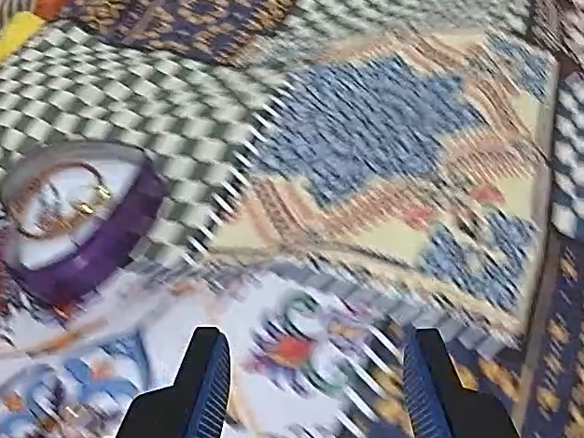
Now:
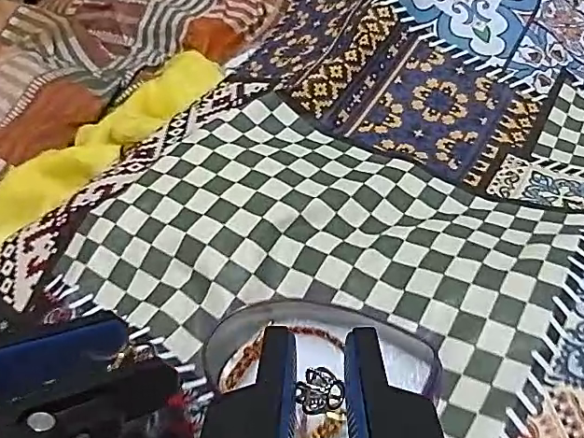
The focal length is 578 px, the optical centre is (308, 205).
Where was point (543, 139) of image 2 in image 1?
[290, 22]
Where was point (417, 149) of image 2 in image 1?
[180, 44]
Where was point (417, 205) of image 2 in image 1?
[170, 79]
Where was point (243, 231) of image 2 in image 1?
[35, 114]
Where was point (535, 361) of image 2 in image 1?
[237, 160]
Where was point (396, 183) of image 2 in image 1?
[154, 67]
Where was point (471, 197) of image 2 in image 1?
[215, 68]
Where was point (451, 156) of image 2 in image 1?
[207, 44]
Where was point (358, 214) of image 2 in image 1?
[121, 91]
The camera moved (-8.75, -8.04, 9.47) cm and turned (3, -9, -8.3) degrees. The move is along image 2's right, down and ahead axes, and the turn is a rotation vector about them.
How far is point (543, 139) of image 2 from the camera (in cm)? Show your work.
In image 1: (290, 22)
Lens distortion: too large to triangulate
Depth ≈ 39.0 cm
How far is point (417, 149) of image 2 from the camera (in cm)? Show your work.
In image 1: (180, 44)
Lens distortion: too large to triangulate
Depth ≈ 37.9 cm
